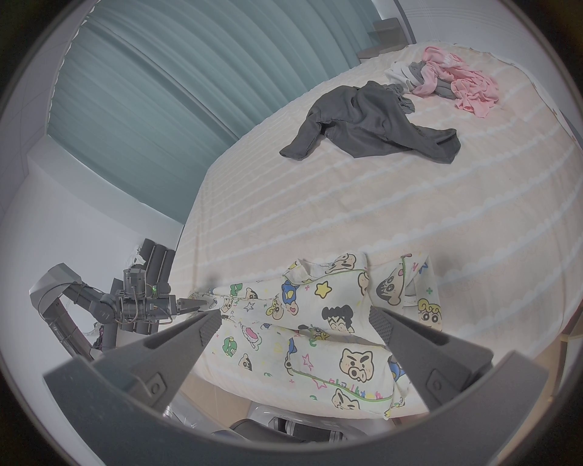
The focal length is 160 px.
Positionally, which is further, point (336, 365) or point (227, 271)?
point (227, 271)

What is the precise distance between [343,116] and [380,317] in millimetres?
440

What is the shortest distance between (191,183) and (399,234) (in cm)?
212.8

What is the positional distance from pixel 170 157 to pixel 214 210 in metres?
1.369

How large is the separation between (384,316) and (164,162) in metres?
2.150

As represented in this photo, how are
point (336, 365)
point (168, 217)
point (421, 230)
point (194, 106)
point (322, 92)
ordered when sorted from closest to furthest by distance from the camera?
point (336, 365) → point (421, 230) → point (322, 92) → point (194, 106) → point (168, 217)

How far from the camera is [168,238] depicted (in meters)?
1.973

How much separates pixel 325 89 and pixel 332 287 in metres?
1.022

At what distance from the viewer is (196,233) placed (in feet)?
2.325

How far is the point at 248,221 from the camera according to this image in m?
0.480

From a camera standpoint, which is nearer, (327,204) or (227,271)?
(327,204)

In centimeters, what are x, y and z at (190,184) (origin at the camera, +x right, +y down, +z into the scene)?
(-126.3, -60.4, 171.2)

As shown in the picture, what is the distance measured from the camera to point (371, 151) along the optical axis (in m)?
0.309

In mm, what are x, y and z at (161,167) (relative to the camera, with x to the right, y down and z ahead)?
(-1501, -767, 1413)

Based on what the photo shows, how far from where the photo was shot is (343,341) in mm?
198

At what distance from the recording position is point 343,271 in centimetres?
20.6

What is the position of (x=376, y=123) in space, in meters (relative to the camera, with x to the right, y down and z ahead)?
(0.181, -0.231, 0.264)

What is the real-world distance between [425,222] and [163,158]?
7.032ft

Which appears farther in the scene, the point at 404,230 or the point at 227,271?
the point at 227,271

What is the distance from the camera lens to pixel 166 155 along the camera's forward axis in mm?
1321

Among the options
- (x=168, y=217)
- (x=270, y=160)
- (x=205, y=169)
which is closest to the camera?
(x=270, y=160)

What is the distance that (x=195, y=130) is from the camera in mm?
1186

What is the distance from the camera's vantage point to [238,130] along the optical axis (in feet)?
4.170
